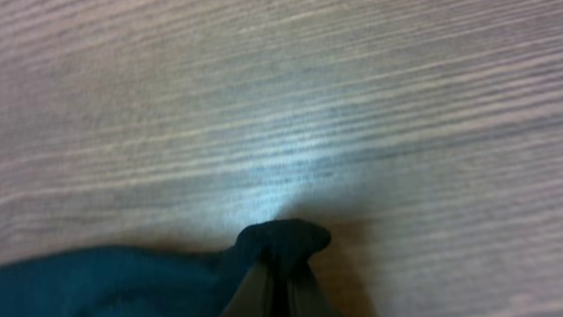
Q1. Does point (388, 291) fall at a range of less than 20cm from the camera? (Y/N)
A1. Y.

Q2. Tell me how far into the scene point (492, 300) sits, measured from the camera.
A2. 13.3cm.

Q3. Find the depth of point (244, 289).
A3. 6.6cm.

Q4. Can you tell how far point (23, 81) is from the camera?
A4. 18.0cm.

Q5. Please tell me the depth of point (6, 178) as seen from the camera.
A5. 16.9cm.

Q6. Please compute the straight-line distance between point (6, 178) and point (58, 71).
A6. 6.9cm.

